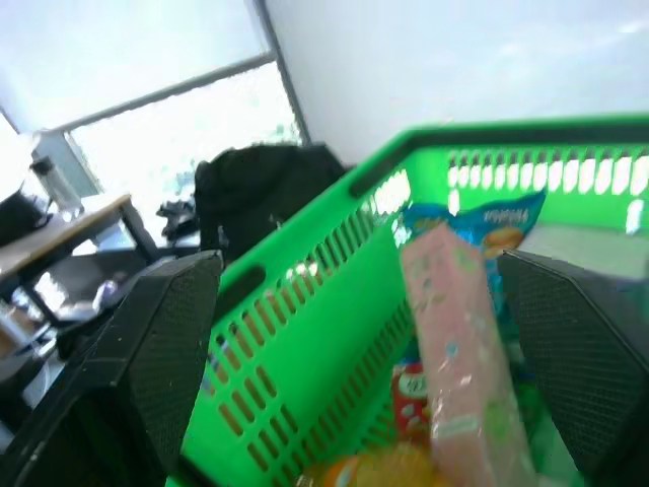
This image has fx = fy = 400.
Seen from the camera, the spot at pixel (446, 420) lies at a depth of 0.215m.
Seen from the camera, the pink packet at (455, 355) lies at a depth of 0.222m.
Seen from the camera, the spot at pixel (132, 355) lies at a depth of 0.062m.
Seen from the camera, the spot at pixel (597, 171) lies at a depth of 0.320m.
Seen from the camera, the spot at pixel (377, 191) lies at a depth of 0.380m.
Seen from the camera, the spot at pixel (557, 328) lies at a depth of 0.080m.
